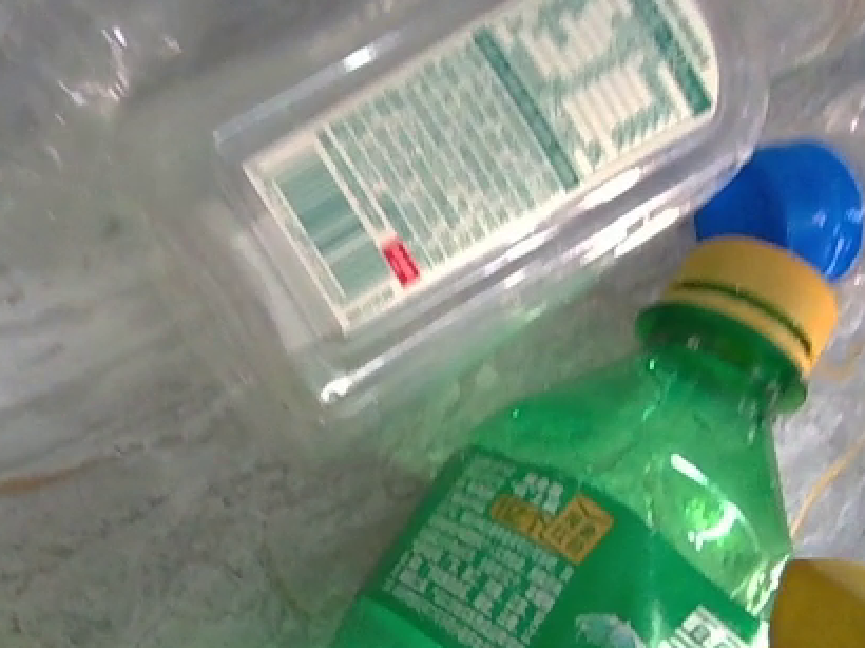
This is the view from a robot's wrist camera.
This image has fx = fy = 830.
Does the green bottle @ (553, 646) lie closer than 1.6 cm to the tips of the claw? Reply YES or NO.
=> NO
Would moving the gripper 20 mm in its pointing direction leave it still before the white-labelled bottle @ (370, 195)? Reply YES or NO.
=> YES
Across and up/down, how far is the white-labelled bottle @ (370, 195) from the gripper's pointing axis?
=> 0.2 cm right, 3.6 cm up
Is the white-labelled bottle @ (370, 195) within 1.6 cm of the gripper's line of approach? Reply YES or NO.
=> NO
